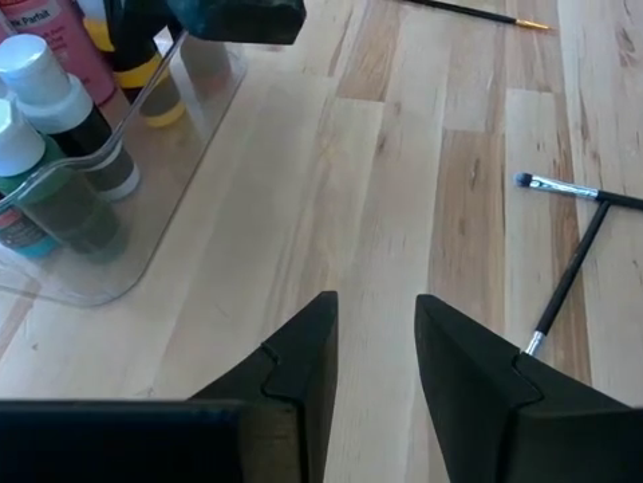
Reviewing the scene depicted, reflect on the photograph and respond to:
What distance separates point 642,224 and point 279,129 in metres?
0.24

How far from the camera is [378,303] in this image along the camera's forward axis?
24.2cm

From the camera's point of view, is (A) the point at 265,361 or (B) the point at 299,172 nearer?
(A) the point at 265,361

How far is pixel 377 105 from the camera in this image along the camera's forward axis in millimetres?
321

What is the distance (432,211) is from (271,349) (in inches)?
8.41

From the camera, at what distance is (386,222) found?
268 millimetres

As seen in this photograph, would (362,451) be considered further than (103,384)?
No

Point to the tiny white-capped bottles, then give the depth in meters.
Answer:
(11, 149), 0.192 meters

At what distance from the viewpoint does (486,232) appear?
259 millimetres

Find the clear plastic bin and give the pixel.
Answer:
[166, 149]

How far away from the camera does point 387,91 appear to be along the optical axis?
1.074 ft

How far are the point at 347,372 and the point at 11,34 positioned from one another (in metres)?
0.27

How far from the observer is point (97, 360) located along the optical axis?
0.24 metres

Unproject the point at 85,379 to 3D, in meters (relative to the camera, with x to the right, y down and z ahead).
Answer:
(-0.124, 0.072, 0.232)

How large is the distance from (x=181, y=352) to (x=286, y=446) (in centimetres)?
20.5

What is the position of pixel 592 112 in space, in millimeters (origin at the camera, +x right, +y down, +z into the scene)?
(197, -94, 304)

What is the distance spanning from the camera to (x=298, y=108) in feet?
1.06

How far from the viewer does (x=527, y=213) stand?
0.867 ft

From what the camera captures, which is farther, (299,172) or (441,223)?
(299,172)
